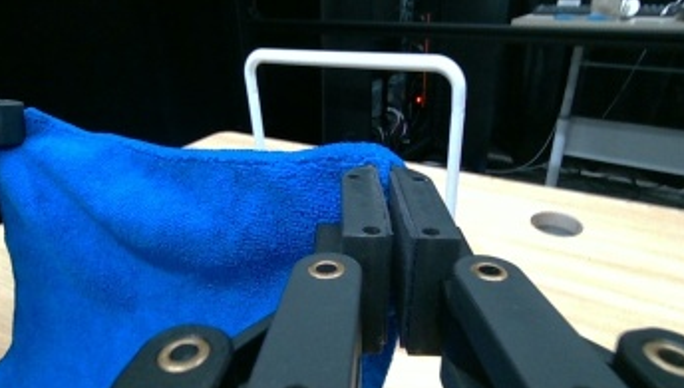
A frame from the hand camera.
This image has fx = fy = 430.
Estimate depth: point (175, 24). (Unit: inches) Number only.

56.2

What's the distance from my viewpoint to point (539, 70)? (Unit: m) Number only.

1.834

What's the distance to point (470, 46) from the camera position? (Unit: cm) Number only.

158.7

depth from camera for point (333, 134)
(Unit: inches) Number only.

68.7

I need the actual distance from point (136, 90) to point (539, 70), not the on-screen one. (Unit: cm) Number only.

158.8

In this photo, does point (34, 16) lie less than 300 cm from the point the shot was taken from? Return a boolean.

true

